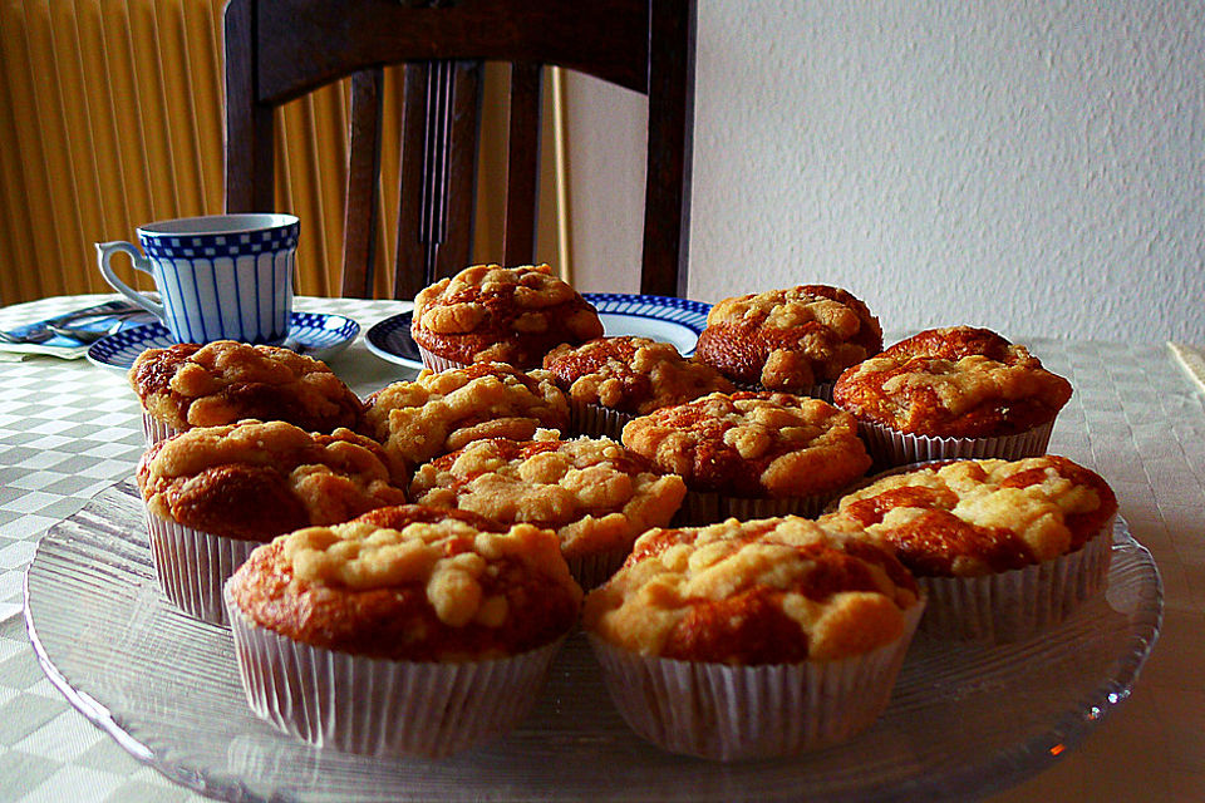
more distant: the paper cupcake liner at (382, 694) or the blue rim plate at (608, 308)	blue rim plate
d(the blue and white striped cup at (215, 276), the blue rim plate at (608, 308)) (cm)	19.6
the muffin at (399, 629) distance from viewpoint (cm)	35.8
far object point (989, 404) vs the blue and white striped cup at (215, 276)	blue and white striped cup at (215, 276)
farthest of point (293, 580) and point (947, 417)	point (947, 417)
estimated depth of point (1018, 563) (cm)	40.7
